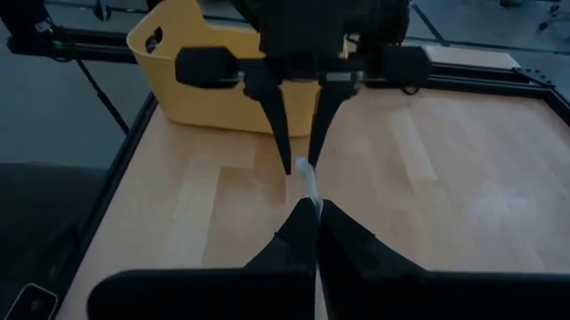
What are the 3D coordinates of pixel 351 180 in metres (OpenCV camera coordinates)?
(0.085, 0.025, 0.391)

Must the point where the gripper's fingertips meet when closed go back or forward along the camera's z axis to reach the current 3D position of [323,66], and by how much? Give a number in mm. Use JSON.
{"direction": "forward", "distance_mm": 105}

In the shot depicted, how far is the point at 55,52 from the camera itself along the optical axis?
511mm

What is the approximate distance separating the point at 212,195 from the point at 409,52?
26.1 centimetres

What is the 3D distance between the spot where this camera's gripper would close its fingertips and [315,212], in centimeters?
1.9

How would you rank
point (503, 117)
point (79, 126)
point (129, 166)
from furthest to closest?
point (79, 126), point (503, 117), point (129, 166)

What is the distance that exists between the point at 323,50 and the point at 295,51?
0.020 metres

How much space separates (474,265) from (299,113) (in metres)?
0.273

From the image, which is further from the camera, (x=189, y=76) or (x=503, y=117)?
(x=503, y=117)

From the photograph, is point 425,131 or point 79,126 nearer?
point 425,131

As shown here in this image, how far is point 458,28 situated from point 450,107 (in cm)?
301.0

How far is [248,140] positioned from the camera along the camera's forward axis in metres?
0.419

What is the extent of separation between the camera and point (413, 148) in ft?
1.451

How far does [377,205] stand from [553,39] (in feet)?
12.568

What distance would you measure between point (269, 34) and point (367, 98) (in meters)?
0.348

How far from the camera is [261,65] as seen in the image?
0.222 meters

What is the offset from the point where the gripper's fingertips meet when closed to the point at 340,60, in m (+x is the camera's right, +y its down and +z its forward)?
(0.029, -0.094, 0.107)

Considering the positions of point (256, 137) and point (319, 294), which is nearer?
point (319, 294)

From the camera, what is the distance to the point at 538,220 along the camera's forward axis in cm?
37.3

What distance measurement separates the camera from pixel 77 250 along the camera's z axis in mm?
293

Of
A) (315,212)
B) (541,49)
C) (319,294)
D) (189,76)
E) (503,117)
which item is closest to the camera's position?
(315,212)

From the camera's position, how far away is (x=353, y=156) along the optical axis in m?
0.419

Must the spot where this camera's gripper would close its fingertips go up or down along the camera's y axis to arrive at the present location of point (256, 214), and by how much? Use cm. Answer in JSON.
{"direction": "down", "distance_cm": 4.4}

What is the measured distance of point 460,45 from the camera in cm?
263.2

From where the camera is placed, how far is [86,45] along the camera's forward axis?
52.7 cm

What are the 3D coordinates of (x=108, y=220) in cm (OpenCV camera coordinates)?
(-20.1, 6.6, 31.9)

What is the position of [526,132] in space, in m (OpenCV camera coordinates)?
(0.414, -0.050, 0.496)
